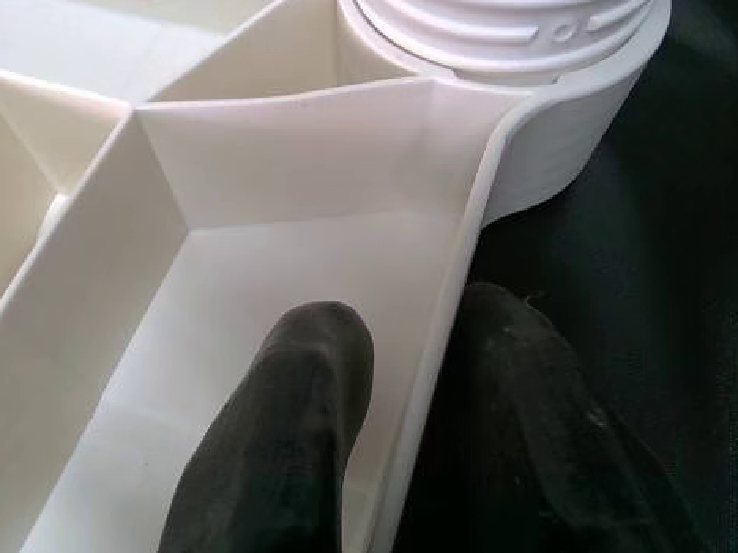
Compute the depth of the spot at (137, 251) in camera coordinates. 0.118 m.
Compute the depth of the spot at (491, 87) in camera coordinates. 0.098 m.
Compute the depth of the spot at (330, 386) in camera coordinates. 0.071 m.
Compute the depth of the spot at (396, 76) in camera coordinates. 0.103 m.
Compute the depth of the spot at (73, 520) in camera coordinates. 0.106 m.
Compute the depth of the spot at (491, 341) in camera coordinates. 0.079 m.
